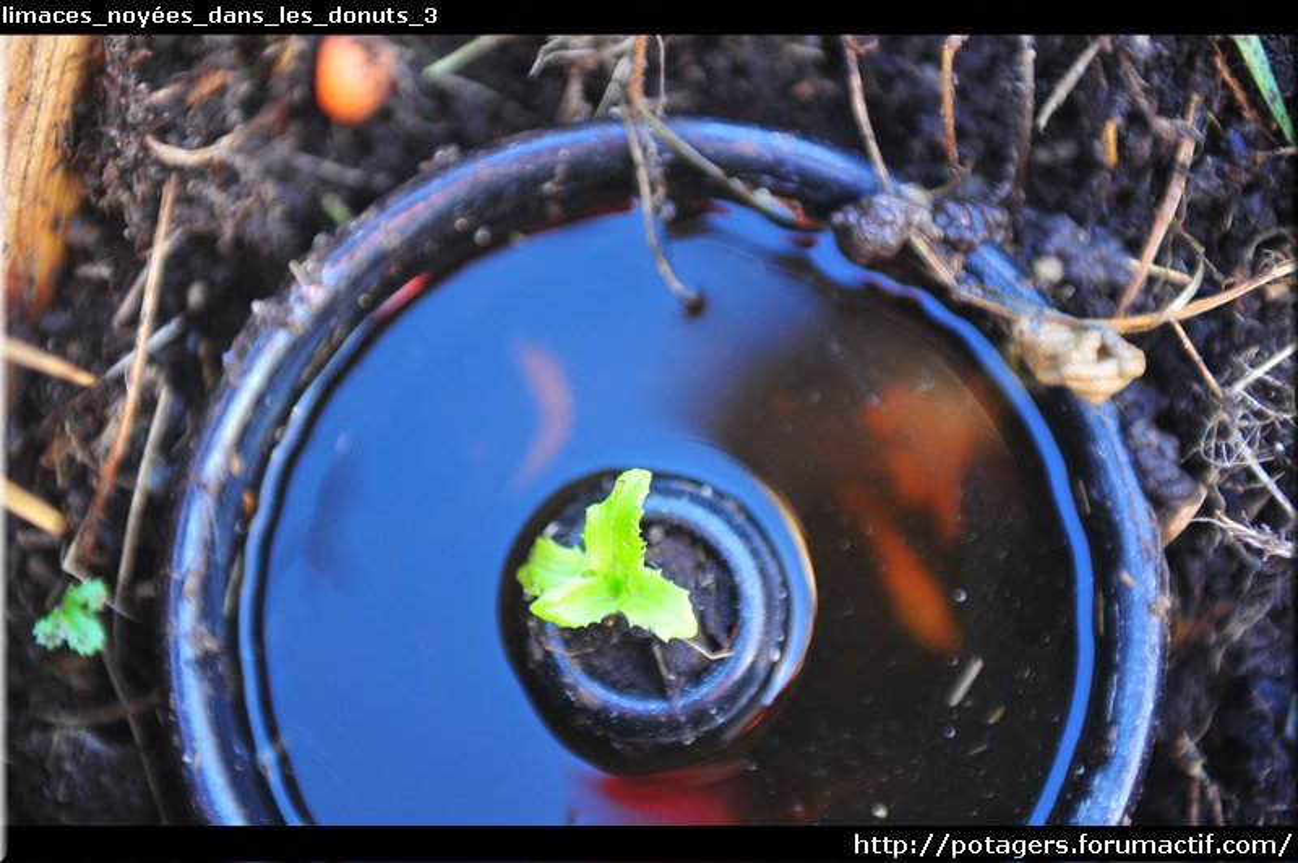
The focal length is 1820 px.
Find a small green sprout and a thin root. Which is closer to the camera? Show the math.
Small green sprout: pixel (607, 571), depth ≈ 26.0 cm
Thin root: pixel (133, 382), depth ≈ 29.5 cm
Compare the depths: 26.0 < 29.5
Answer: small green sprout
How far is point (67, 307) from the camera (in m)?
0.305
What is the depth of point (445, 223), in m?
0.270
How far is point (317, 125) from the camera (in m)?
0.305
